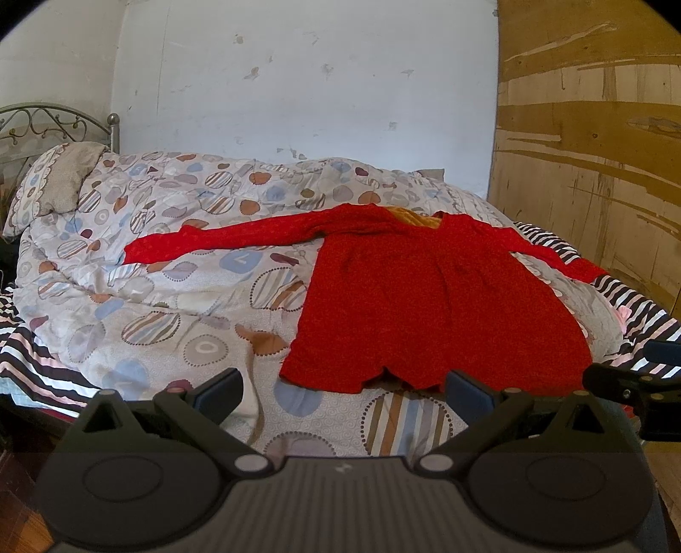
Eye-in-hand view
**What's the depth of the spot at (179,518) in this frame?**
4 cm

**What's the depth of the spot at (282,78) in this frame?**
138 cm

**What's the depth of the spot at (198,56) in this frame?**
126 cm

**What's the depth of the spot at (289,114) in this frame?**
147 cm

